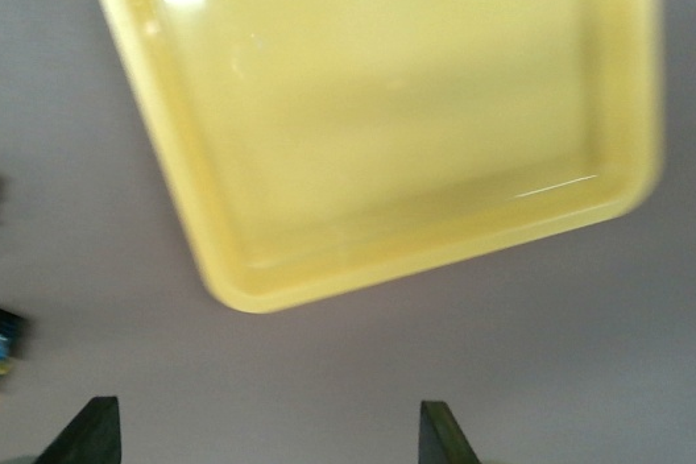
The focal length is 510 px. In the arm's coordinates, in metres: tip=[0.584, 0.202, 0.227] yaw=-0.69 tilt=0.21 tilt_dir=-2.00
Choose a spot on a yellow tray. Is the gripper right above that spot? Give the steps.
Yellow tray: pixel (381, 91)
Spot straight below the gripper: (272, 207)
Error right in the image ≈ 0.079 m
Error up in the image ≈ 0.083 m
Image right, in the arm's axes = (cos(yaw), sin(yaw)) = (cos(-0.69), sin(-0.69)) = (0.771, -0.637)
Image up, in the arm's axes = (-sin(yaw), cos(yaw)) = (0.637, 0.771)
Move = error right × image right + error up × image up = 0.079 × (0.771, -0.637) + 0.083 × (0.637, 0.771) = (0.114, 0.014) m
Target = tip + move = (0.584, 0.202) + (0.114, 0.014) = (0.698, 0.216) m
Length of the move = √(0.114² + 0.014²) = 0.115 m
Lined up (within 0.02 m)? 0.115 ≥ 0.02, so no
